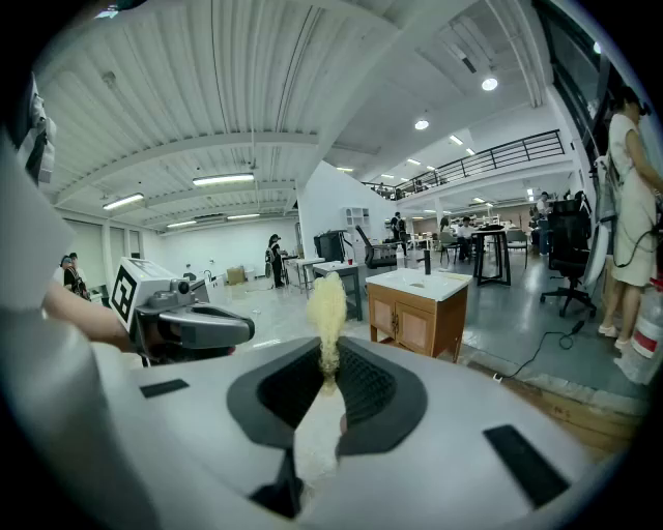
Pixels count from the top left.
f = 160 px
Q1. Ranking the pale yellow sponge cloth seen at (328, 299) and the point at (246, 253) by distance from the camera, which comes out farther?
(A) the pale yellow sponge cloth seen at (328, 299)
(B) the point at (246, 253)
A1. (B) the point at (246, 253)

Q2. How far is the point at (291, 186) from me, looking through this camera?
(A) 398 centimeters
(B) 634 centimeters
(C) 1009 centimeters
(D) 250 centimeters
A2. (A) 398 centimeters

Q3. I want to know how far the point at (226, 206) is from the camera.
(A) 481 centimeters
(B) 763 centimeters
(C) 192 centimeters
(D) 304 centimeters
A3. (A) 481 centimeters

